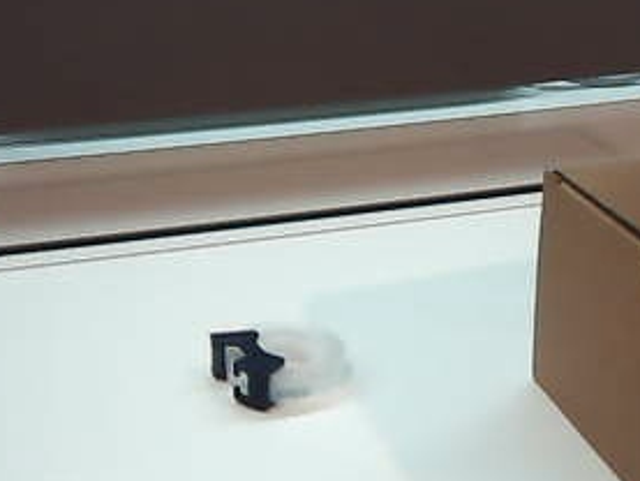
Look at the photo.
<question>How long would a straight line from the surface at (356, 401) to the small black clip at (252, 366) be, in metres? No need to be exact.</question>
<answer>In the real scene, the surface at (356, 401) and the small black clip at (252, 366) are separated by 0.04m, point to point.</answer>
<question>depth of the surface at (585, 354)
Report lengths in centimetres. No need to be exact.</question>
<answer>The z-distance from the camera to the surface at (585, 354) is 37cm.</answer>
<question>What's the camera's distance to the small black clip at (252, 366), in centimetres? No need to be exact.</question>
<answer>The small black clip at (252, 366) is at a depth of 40cm.</answer>
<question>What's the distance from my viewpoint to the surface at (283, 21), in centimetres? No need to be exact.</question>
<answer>In camera coordinates, the surface at (283, 21) has a depth of 69cm.</answer>
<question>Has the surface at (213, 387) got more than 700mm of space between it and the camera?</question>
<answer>no</answer>
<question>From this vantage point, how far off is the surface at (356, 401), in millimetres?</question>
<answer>Seen from the camera, the surface at (356, 401) lies at a depth of 411mm.</answer>
